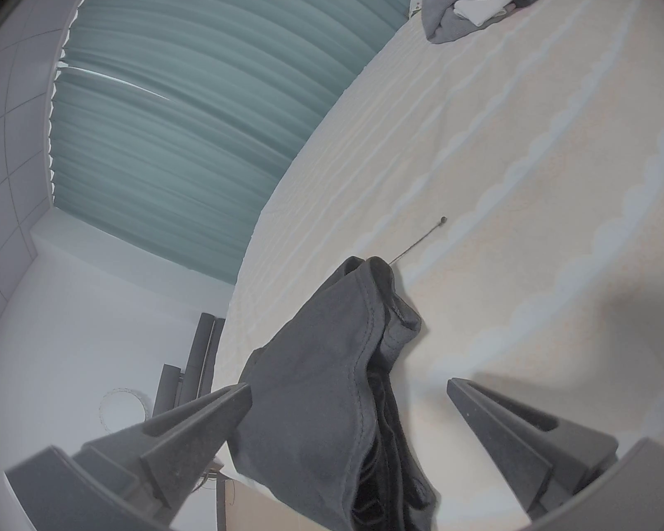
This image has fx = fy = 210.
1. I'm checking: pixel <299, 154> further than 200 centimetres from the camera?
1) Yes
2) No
2
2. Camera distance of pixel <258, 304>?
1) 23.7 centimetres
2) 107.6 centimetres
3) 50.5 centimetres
3
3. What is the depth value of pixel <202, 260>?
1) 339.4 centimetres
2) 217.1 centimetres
2
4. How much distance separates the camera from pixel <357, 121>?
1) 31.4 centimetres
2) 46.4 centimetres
2
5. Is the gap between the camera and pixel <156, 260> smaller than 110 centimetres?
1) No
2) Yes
1
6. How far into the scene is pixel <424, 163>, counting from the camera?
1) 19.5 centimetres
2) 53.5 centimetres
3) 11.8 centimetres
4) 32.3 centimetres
1
